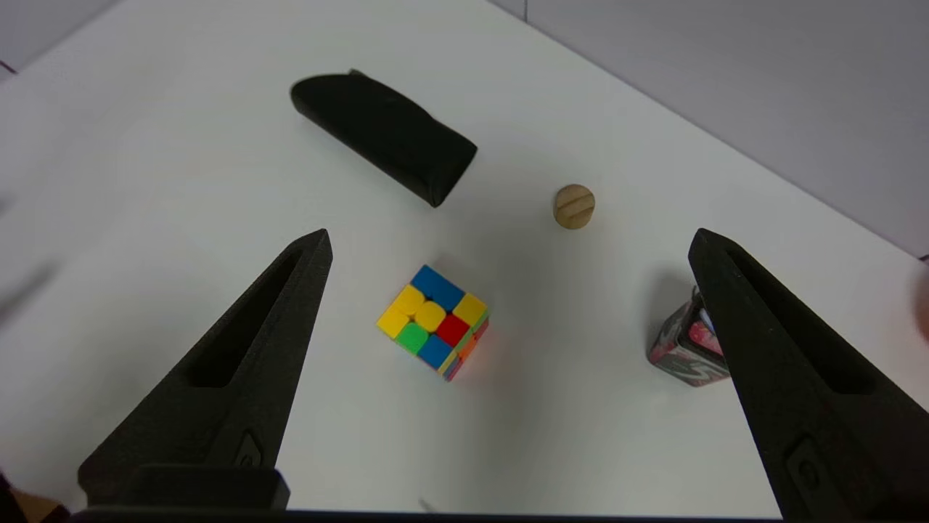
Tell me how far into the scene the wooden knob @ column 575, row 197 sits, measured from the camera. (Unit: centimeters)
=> about 39.7 centimeters
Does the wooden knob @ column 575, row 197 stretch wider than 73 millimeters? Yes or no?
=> no
